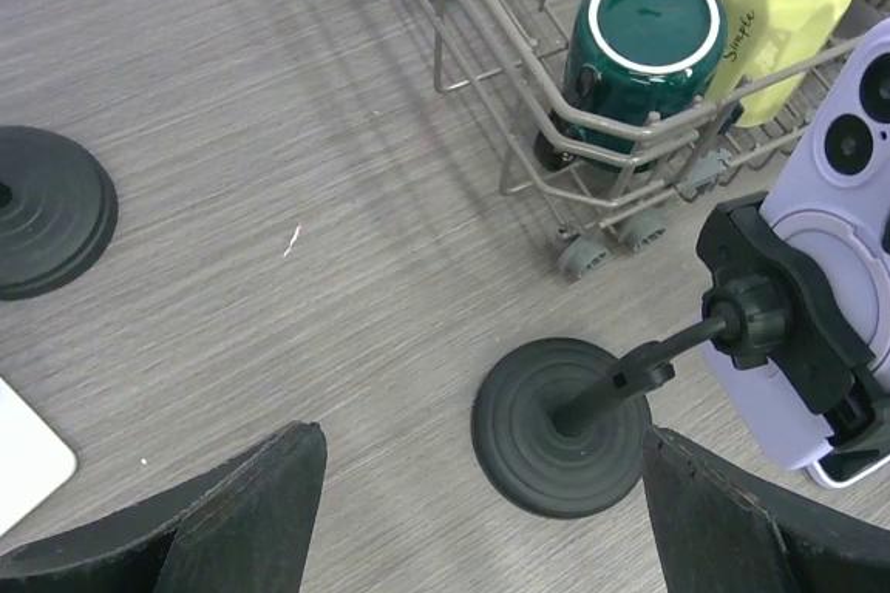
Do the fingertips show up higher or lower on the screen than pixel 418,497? Higher.
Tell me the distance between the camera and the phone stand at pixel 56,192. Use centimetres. Around 35.9 centimetres.
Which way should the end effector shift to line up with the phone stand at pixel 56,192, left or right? Left.
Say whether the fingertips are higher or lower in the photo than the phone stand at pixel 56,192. Lower.
